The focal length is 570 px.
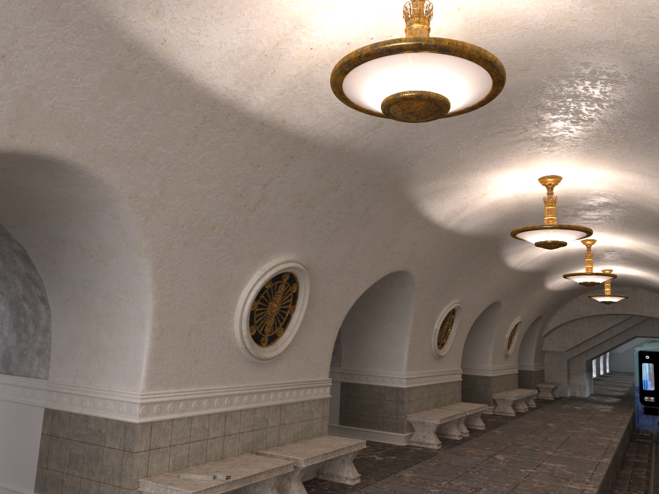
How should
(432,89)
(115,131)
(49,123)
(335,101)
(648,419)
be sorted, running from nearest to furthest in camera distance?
(432,89) → (49,123) → (115,131) → (335,101) → (648,419)

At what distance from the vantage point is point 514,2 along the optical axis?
146 inches

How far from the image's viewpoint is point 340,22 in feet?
12.9

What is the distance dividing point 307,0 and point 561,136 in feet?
11.6

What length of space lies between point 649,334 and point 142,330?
70.1 feet

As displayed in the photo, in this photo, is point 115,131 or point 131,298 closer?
point 115,131

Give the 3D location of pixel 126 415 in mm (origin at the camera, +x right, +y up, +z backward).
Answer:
(-1766, -1469, -4963)

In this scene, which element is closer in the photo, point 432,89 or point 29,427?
point 432,89

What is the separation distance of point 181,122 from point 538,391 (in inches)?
779

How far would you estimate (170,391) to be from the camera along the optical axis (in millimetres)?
5203

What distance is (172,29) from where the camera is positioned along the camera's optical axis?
11.6 feet

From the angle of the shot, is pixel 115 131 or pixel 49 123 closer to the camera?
pixel 49 123

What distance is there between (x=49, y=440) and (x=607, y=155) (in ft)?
21.2

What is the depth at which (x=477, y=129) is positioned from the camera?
5895mm

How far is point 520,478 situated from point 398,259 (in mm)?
3446

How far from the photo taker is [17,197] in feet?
15.3

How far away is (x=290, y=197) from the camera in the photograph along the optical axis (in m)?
5.68

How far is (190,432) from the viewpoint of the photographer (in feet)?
17.8

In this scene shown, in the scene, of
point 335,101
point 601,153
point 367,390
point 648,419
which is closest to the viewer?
point 335,101

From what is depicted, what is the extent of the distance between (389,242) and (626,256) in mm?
8120

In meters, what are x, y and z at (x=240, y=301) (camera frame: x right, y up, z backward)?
(-0.92, -0.56, -5.88)

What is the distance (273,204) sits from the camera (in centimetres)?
558

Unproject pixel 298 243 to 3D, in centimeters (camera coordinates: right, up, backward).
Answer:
(-34, 4, -630)
